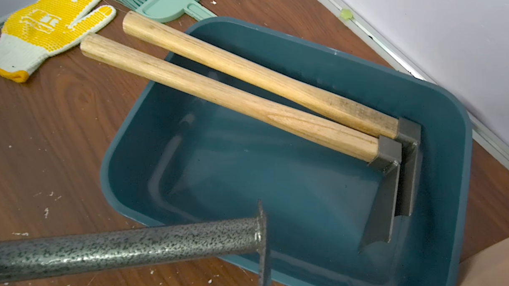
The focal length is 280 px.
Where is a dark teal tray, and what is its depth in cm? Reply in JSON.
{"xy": [194, 159], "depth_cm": 36.2}
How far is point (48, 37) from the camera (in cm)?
42.2
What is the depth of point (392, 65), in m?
0.436
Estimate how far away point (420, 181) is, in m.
0.353
